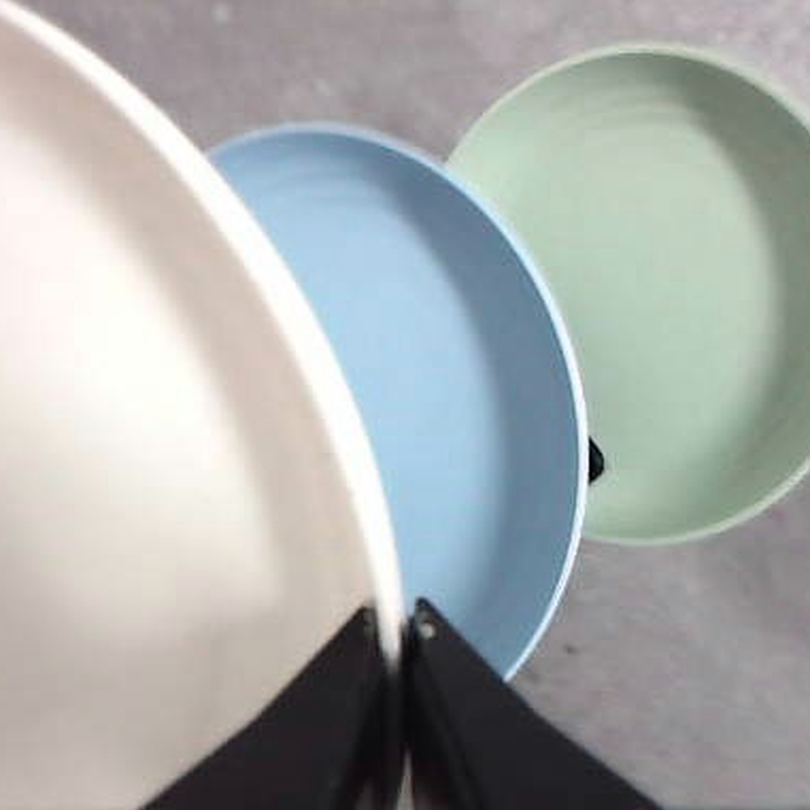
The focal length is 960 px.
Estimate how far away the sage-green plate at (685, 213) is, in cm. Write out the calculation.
True size: about 19.8 cm
Opposite edges: (604, 49), (771, 502)
Apparent size = sqrt((771 - 604)^2 + (502 - 49)^2) = 483 px
Depth = focal length * true size / apparent size = 960 * 19.8 / 483 = 39.4 cm
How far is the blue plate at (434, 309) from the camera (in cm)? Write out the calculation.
True size: about 16.8 cm
Opposite edges: (338, 129), (552, 613)
Apparent size = sqrt((552 - 338)^2 + (613 - 129)^2) = 529 px
Depth = focal length * true size / apparent size = 960 * 16.8 / 529 = 30.5 cm
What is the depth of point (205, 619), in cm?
15.7
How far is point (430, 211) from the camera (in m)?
0.312
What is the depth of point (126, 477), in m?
0.156
